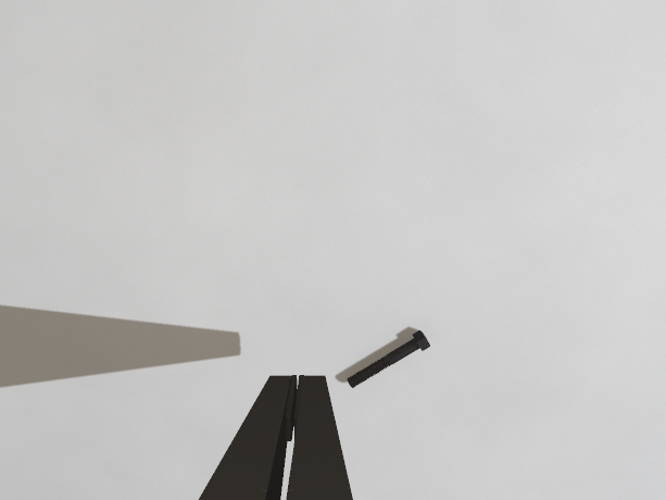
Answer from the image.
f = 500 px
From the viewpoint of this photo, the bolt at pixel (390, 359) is 6.7 inches away.
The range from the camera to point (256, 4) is 5.8 inches.
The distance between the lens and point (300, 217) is 6.4 inches.
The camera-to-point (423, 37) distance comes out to 5.9 inches.
